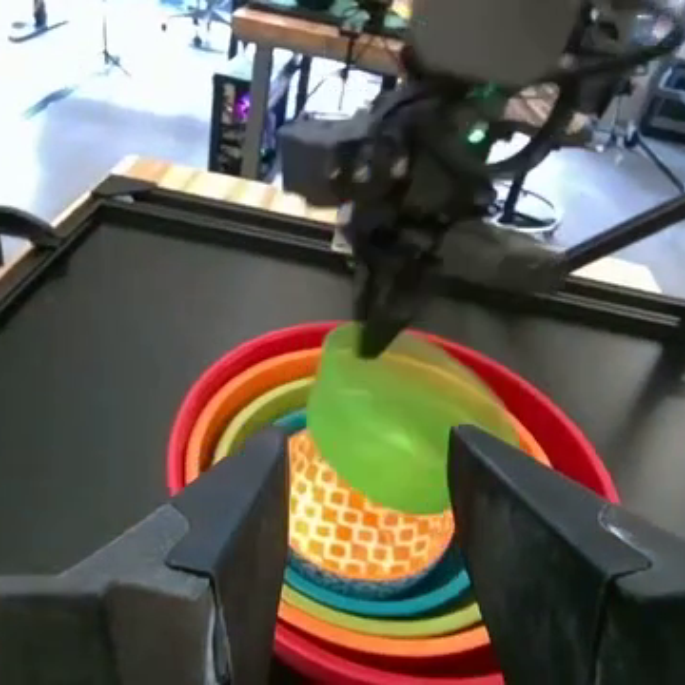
Report the horizontal and vertical correction that brings the gripper in line with the blue bowl at (417, 600).
a) left 44 mm, up 176 mm
b) right 44 mm, down 176 mm
c) left 44 mm, down 176 mm
d) right 44 mm, up 176 mm
Answer: b
Report fingertip-to-red bowl at (541, 417) range.
a) 336 mm
b) 225 mm
Answer: a
Approach-axis distance from fingertips to the blue bowl at (417, 600), please.
a) 314 mm
b) 160 mm
c) 224 mm
Answer: b
